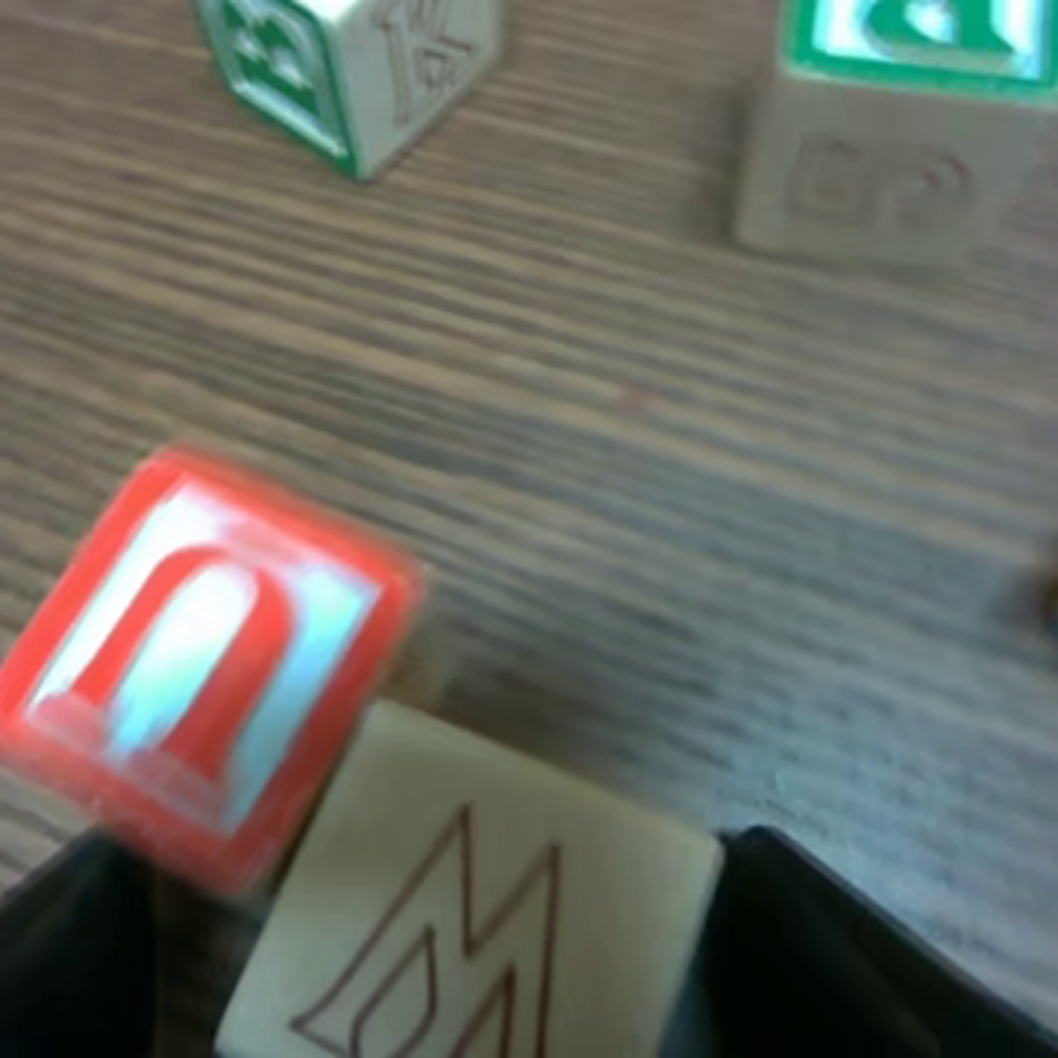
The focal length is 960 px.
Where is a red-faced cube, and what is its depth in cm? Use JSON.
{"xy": [186, 677], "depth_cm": 8.0}
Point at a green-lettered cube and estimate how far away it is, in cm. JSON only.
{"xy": [918, 89], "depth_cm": 9.9}
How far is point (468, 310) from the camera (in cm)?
12.7
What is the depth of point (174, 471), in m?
0.087
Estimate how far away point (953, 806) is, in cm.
10.0
